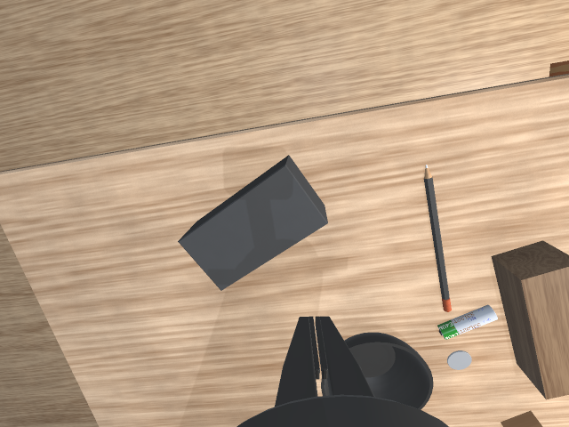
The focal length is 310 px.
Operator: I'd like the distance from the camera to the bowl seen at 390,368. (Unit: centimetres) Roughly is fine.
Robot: 32 cm.
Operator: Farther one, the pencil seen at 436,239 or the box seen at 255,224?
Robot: The pencil.
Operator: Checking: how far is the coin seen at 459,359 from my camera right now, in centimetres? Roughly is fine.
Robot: 31 cm.
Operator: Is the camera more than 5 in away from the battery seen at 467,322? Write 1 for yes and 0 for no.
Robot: 1
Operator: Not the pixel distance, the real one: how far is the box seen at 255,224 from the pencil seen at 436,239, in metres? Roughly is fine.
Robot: 0.16 m.
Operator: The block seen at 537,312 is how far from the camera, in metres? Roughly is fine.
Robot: 0.25 m.
